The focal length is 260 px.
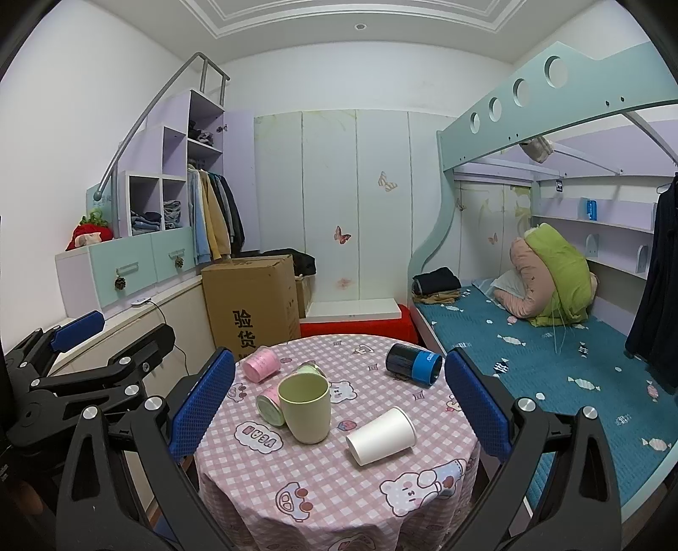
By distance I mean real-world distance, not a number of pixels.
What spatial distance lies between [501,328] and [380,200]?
1204 millimetres

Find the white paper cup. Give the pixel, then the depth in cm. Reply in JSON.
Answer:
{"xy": [380, 435], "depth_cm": 31.7}

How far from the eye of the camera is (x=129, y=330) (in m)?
0.733

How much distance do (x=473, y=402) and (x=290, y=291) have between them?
140.3 centimetres

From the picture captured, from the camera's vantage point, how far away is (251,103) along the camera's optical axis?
5.552 ft

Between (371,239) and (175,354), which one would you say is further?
(371,239)

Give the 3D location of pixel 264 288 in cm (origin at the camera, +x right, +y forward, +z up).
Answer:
(-36.5, 125.3, -6.2)

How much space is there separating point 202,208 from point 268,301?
68.8cm

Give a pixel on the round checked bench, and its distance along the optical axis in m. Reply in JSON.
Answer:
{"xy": [339, 487], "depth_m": 0.277}

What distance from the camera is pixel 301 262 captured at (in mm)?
1752

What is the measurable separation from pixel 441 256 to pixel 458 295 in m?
0.360

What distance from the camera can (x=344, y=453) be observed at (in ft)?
1.122

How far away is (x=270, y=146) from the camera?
177.7 cm

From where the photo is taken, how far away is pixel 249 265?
1280 millimetres

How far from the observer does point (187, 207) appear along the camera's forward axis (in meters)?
1.317

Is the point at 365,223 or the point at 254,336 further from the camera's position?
the point at 365,223

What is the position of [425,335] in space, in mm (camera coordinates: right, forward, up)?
(524, 1496, -363)

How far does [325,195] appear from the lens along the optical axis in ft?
6.091
